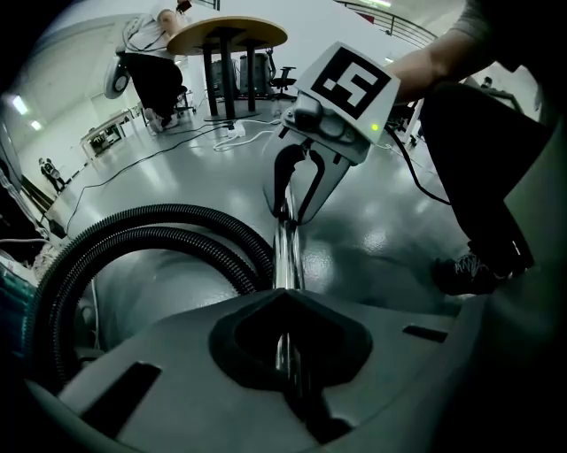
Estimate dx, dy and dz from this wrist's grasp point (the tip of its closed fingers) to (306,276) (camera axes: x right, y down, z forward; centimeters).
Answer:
(3.4, 3.7, 11.0)

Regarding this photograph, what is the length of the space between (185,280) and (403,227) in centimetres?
53.1

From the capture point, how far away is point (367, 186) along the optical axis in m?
0.402

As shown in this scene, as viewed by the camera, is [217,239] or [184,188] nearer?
[217,239]

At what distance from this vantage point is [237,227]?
220 mm

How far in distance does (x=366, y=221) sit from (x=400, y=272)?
0.473 feet

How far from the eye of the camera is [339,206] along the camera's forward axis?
0.329m

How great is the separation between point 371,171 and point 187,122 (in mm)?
1672

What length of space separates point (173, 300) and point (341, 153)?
33.2 centimetres

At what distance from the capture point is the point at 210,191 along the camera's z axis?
34.0cm

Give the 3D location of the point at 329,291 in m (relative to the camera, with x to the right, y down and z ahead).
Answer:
(0.078, 0.113, 0.204)

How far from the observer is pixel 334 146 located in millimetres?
131

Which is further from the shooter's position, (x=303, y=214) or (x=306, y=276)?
(x=306, y=276)

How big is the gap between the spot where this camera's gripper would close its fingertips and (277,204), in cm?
10.6

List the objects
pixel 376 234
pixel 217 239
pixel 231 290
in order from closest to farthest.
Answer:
pixel 231 290 < pixel 217 239 < pixel 376 234

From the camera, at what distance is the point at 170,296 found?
0.577 feet

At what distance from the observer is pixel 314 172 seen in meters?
0.422

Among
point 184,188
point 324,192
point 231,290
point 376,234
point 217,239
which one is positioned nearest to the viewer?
point 324,192

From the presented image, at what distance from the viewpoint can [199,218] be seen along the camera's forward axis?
22.5 centimetres

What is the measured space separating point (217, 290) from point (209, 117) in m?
1.580

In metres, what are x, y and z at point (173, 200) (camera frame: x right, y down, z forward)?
(-0.310, -0.068, 0.314)

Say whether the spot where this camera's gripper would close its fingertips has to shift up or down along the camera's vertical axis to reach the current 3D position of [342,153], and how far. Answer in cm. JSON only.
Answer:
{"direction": "up", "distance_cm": 13.2}

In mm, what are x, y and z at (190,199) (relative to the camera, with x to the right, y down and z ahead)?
(-251, -67, 318)

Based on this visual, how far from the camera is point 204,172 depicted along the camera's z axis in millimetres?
396

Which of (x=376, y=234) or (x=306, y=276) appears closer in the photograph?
(x=306, y=276)

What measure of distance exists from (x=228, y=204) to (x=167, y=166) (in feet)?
1.371

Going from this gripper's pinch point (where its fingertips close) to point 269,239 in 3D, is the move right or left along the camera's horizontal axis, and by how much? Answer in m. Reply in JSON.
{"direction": "left", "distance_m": 0.034}
